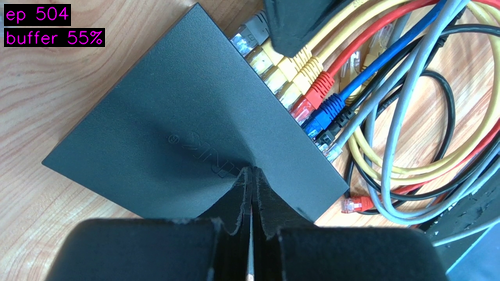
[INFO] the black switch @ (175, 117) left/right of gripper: Left.
